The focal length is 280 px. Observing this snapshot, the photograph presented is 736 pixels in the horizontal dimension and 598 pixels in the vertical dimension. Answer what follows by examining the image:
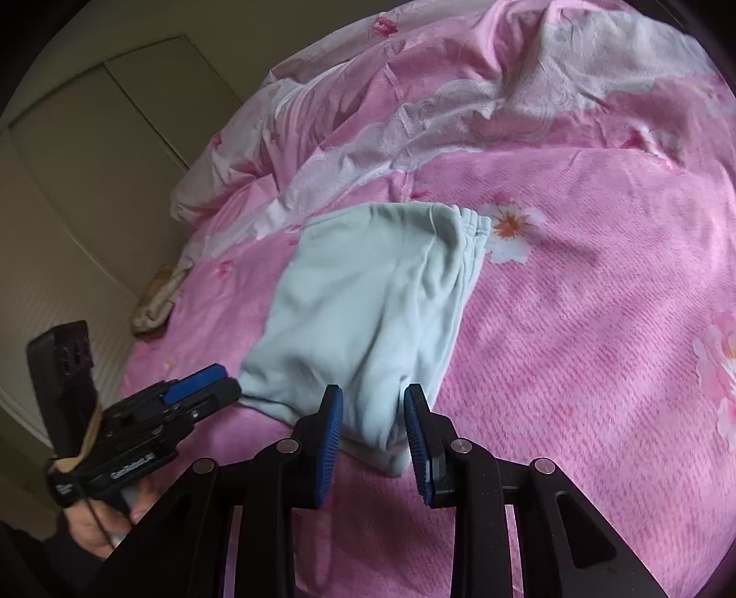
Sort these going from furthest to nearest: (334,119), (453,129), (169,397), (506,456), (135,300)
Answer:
1. (135,300)
2. (334,119)
3. (453,129)
4. (169,397)
5. (506,456)

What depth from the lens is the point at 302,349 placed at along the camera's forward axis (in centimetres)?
16.8

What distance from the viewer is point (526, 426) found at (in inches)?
3.98

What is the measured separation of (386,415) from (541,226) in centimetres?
15.6

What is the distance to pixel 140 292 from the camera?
3.664 ft

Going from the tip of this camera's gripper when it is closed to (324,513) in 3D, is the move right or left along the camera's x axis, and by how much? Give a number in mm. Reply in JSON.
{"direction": "left", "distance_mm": 30}

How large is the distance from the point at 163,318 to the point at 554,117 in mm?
770

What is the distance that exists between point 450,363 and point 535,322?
5.3 cm

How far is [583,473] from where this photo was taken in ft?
0.247

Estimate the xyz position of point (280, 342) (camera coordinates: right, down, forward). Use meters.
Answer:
(-0.061, 0.017, 0.183)

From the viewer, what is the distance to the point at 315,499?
6.3 centimetres

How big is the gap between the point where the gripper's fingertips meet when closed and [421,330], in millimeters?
45

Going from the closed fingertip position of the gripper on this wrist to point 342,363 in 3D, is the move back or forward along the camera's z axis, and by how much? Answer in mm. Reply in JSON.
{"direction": "forward", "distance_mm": 26}

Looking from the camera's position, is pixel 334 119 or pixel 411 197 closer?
pixel 411 197

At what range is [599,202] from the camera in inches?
5.31

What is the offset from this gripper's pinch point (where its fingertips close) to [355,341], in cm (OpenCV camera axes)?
(-1.0, -2.3, 3.1)

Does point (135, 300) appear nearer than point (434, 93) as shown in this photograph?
No

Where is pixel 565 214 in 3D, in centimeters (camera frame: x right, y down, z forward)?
(13.2, -7.0, 15.1)

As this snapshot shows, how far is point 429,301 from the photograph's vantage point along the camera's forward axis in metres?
0.160

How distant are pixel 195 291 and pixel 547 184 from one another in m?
0.538

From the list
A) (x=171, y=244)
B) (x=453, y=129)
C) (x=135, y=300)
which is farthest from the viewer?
(x=171, y=244)

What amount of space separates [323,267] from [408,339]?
0.344 ft

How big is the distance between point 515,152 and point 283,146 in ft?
1.634

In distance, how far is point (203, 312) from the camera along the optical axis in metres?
0.381

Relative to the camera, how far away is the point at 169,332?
0.427 meters

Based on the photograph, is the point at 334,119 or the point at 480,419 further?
the point at 334,119

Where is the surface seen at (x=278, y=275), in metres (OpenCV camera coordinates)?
(-0.102, -0.045, 0.294)
